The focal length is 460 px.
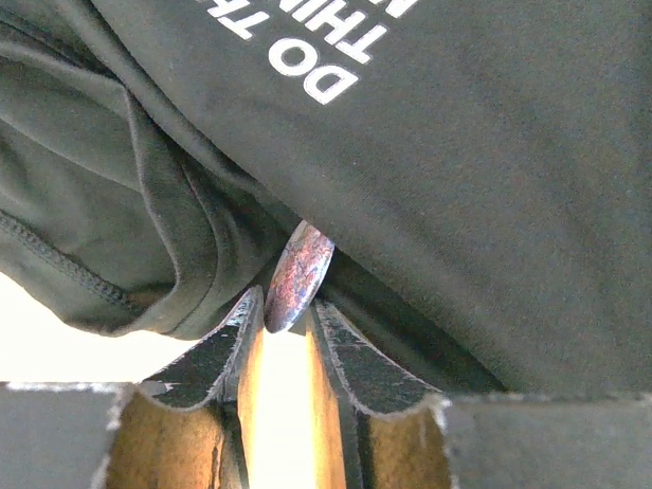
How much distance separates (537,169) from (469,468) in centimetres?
11.6

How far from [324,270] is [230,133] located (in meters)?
0.047

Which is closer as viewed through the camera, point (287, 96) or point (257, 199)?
point (287, 96)

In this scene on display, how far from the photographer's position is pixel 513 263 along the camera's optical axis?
128 millimetres

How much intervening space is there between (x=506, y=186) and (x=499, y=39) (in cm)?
4.3

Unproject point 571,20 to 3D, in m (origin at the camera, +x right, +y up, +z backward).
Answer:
(0.069, 0.063, -0.134)

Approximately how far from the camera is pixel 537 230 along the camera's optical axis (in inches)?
5.10

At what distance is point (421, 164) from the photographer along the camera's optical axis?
128 mm

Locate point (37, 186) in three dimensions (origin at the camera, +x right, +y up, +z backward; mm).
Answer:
(-109, 22, -163)

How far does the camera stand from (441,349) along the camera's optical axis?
0.144 meters

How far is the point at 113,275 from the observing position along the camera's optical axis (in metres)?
0.179

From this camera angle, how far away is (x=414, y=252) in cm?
12.5

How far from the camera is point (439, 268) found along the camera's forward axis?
12.6 cm

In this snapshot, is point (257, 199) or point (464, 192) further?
point (257, 199)

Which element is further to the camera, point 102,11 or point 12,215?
point 12,215

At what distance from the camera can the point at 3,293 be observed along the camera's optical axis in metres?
0.179

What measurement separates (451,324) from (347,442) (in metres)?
0.084
